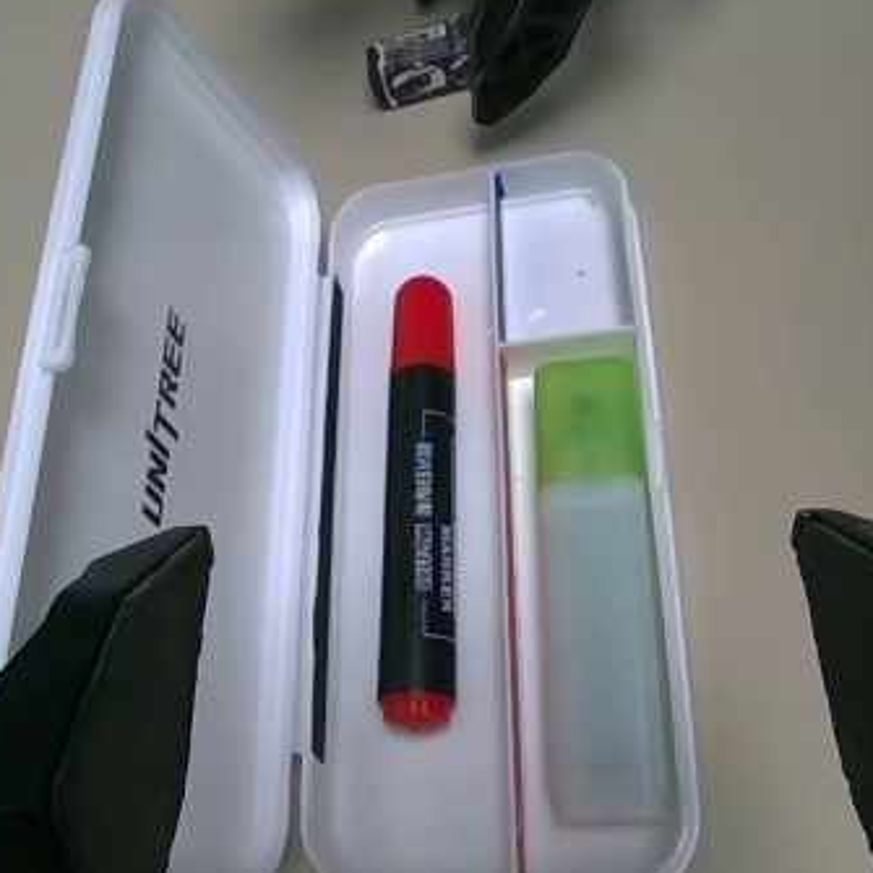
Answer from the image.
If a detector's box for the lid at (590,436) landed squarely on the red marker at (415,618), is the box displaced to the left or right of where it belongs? left
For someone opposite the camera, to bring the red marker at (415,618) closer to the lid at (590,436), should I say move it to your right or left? left
